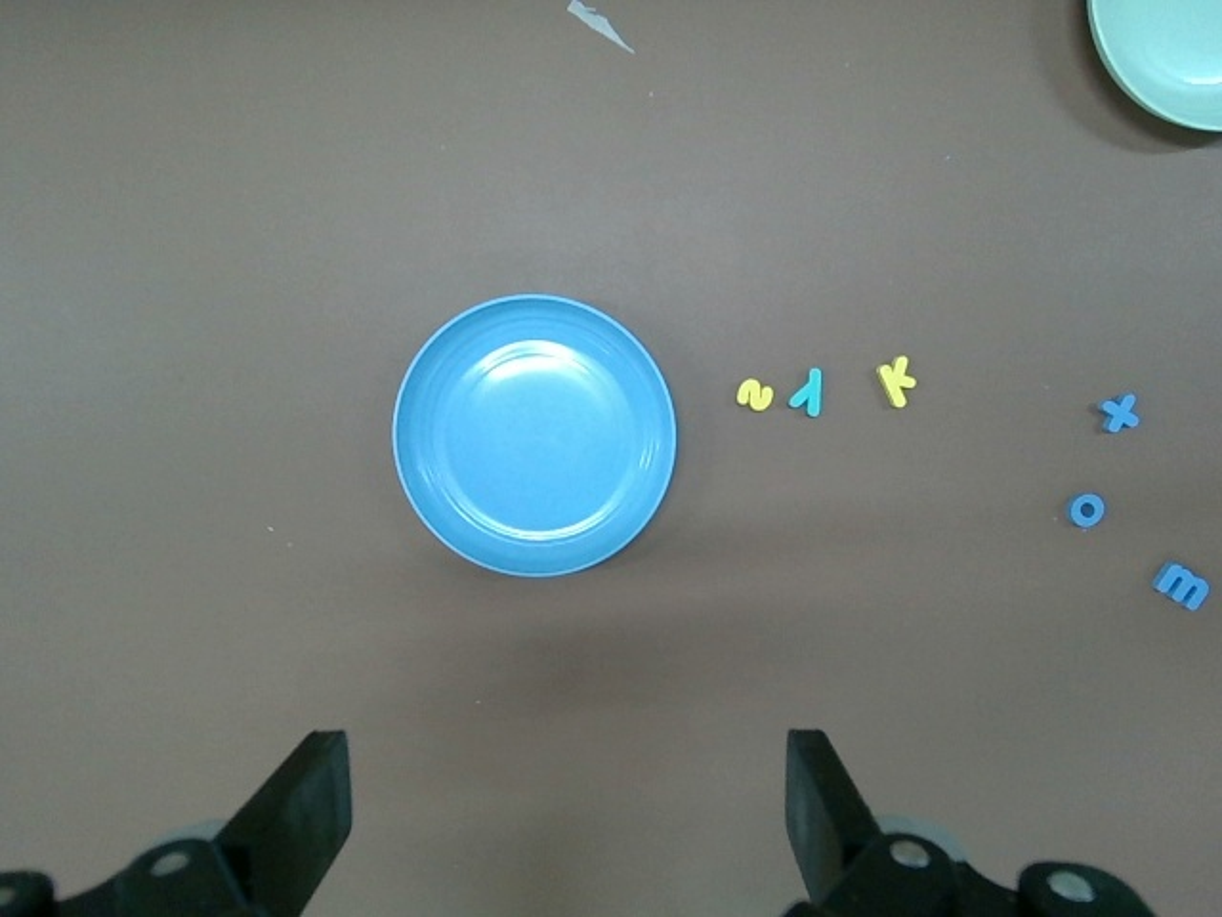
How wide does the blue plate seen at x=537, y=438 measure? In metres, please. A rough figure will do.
It's about 0.20 metres across.
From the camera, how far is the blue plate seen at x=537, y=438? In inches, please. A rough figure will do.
Depth: 21 inches.
